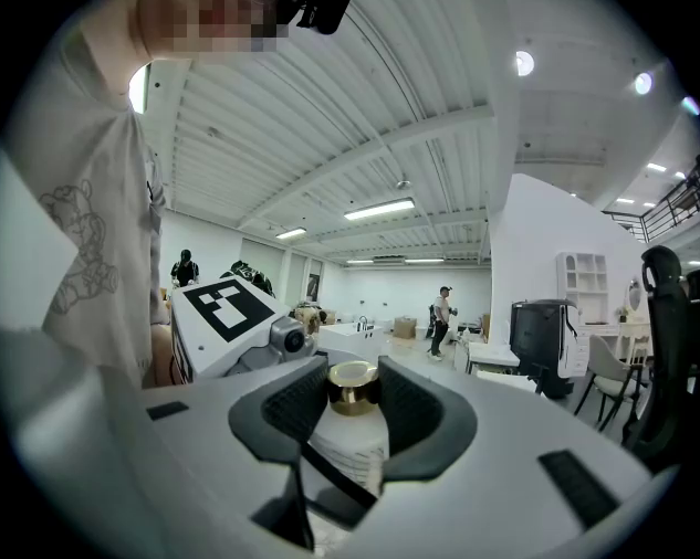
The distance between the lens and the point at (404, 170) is 1.89 metres.
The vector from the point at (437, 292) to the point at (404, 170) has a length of 3.97 metres.
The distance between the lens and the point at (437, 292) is 4.80 metres.
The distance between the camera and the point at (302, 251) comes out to 5.26 metres.
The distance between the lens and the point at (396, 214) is 3.05 metres.
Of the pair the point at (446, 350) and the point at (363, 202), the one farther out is the point at (446, 350).
